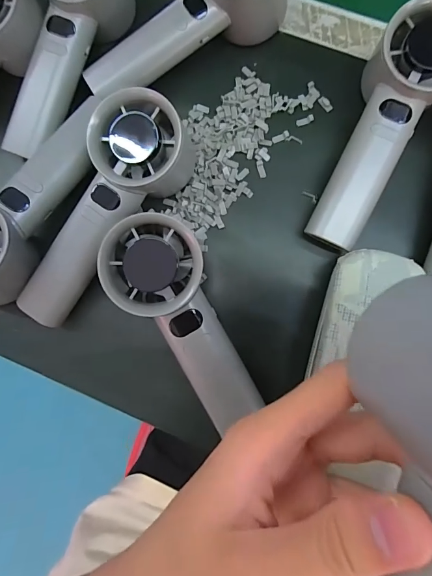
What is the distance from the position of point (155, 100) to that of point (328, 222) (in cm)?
13.2

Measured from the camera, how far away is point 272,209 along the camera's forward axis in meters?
0.261

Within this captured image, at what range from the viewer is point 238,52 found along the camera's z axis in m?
0.266

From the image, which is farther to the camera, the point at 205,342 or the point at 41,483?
the point at 41,483

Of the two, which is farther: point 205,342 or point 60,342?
point 60,342

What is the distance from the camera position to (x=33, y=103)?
240 millimetres

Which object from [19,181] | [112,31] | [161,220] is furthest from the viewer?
[112,31]

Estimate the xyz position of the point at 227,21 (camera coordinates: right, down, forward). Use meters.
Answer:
(0.008, -0.185, 0.236)

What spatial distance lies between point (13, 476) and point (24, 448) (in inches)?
3.00

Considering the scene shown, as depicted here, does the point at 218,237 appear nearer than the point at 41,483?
Yes

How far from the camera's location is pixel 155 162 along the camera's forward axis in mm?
216

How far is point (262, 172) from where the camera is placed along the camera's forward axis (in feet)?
0.855

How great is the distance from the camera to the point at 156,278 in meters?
0.206

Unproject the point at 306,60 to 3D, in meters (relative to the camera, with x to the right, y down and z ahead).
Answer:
(0.070, -0.177, 0.267)

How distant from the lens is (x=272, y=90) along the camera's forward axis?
0.860ft

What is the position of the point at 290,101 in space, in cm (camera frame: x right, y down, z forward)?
(5.6, -14.0, 26.1)

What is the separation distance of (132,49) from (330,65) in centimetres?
14.8

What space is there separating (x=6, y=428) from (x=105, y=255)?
1233 mm

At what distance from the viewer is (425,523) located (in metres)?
0.102

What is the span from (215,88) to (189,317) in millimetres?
175

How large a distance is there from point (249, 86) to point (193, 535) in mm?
272

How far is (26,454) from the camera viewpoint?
1.200 meters

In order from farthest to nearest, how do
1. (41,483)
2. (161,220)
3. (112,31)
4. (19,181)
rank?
1. (41,483)
2. (112,31)
3. (19,181)
4. (161,220)
